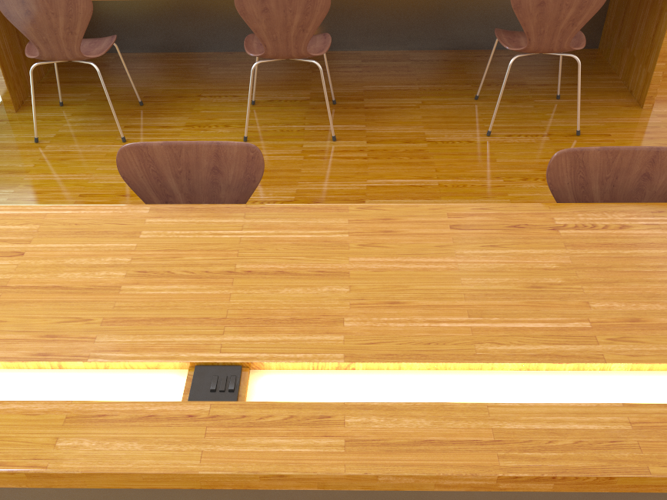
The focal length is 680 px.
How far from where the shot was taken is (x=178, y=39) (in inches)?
152

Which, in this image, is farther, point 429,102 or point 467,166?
point 429,102

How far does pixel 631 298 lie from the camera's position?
143 centimetres

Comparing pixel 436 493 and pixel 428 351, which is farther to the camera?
pixel 428 351

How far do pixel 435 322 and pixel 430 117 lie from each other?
2.08 metres

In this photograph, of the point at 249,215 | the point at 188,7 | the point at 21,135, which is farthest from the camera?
the point at 188,7

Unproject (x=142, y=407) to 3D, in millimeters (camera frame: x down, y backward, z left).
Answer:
(283, -1226, 343)

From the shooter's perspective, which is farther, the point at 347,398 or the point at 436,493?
the point at 347,398

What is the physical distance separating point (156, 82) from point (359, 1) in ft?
3.91

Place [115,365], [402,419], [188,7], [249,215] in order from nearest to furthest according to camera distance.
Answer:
[402,419] < [115,365] < [249,215] < [188,7]

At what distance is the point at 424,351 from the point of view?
4.35 feet

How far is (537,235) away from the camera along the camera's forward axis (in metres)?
1.60

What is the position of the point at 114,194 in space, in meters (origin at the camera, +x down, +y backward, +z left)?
(-0.23, -2.81, 0.91)

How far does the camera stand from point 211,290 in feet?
4.80

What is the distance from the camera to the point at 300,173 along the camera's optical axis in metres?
2.92

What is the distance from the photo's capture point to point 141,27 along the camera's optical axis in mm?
3822

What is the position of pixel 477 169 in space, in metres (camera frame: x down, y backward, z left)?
(-0.34, -2.93, -0.62)

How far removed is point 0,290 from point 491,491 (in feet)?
3.55

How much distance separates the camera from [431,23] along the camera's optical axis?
3.80 metres

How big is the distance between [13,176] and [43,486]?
6.89 ft

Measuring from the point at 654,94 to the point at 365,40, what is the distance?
1544mm

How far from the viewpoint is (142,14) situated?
377 centimetres

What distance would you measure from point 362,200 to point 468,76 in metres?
1.28
